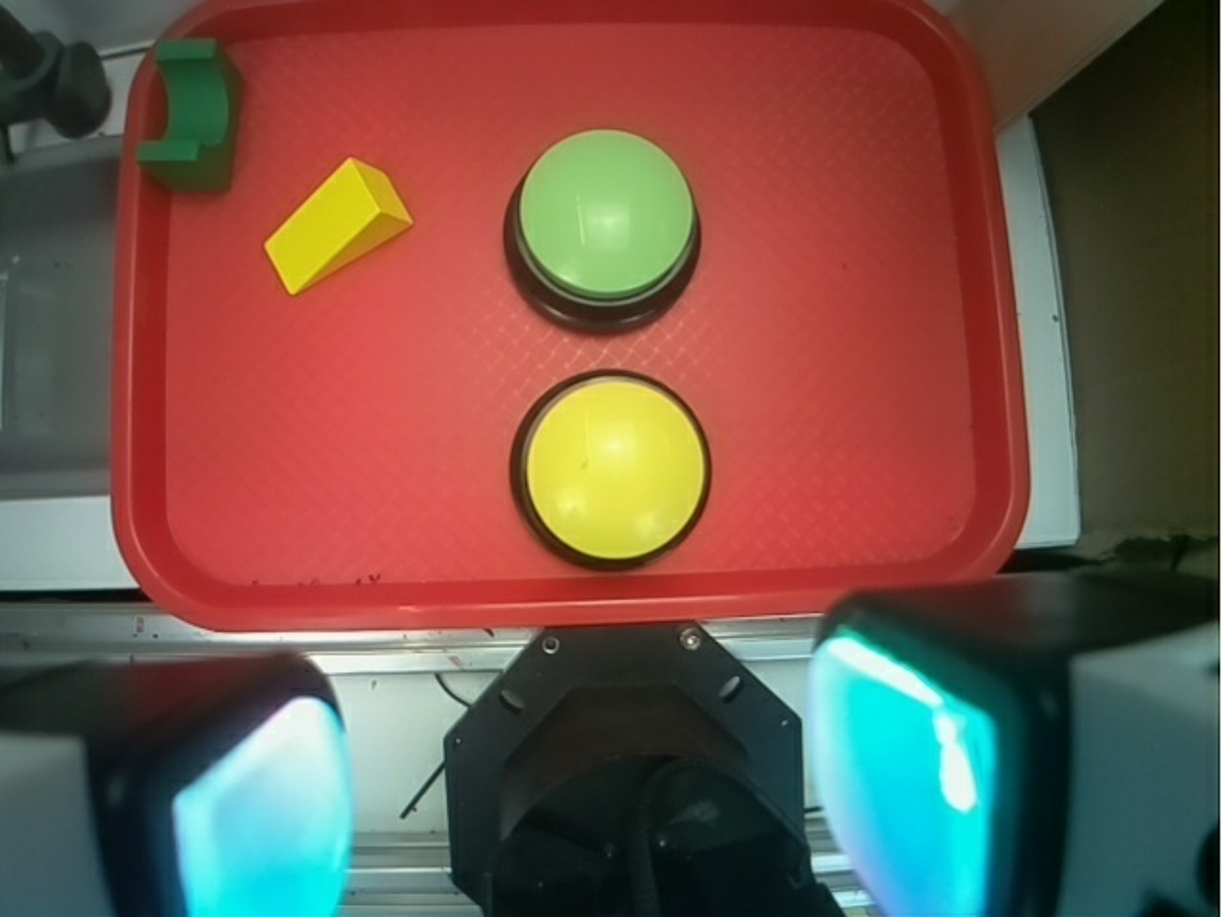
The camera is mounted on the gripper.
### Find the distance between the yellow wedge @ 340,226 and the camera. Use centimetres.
27.8

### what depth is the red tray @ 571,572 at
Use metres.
0.286

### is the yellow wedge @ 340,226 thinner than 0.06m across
Yep

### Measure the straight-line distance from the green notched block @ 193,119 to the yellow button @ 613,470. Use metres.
0.261

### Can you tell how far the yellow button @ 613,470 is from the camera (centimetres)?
25.1

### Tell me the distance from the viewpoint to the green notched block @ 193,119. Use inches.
11.1

